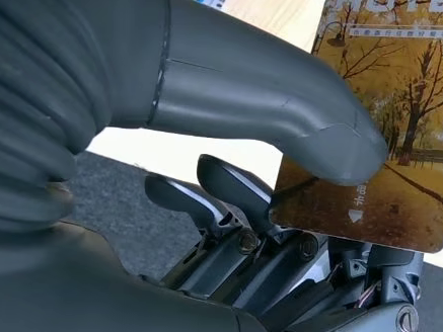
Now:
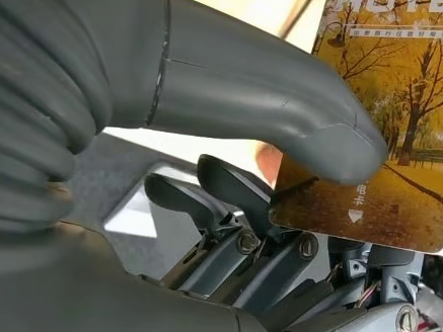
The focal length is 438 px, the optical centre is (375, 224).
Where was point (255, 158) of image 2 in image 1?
out of view
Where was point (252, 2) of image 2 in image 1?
out of view
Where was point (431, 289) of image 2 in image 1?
out of view
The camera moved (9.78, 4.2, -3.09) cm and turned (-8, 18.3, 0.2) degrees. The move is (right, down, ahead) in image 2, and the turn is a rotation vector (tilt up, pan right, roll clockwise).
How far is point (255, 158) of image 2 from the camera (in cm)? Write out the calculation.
Match in image 1: out of view, so can't triangulate
Depth ~ 58.5 cm
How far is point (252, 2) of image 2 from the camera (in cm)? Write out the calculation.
Match in image 1: out of view, so can't triangulate
Depth ~ 42.2 cm
